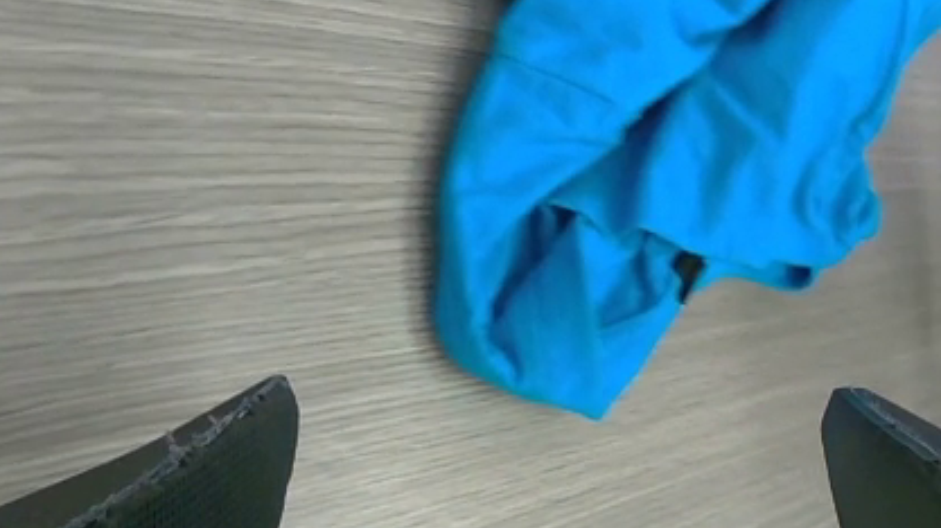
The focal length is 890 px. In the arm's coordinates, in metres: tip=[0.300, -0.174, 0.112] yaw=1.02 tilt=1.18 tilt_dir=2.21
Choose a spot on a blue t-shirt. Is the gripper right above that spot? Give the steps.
Blue t-shirt: pixel (675, 62)
Spot straight below the gripper: (302, 407)
Offset right in the image: about 0.096 m
Offset up in the image: about 0.106 m
Image right, in the arm's axes = (cos(yaw), sin(yaw)) = (cos(1.02), sin(1.02)) = (0.523, 0.852)
Image up, in the arm's axes = (-sin(yaw), cos(yaw)) = (-0.852, 0.523)
Move = offset right * image right + offset up * image up = 0.096 * (0.523, 0.852) + 0.106 * (-0.852, 0.523) = (-0.040, 0.137) m
Goal = tip + move = (0.300, -0.174) + (-0.040, 0.137) = (0.260, -0.037) m
Distance to move = sqrt((-0.040)^2 + 0.137^2) = 0.143 m
Lined up (within 0.02 m)? 0.143 >= 0.02, so no
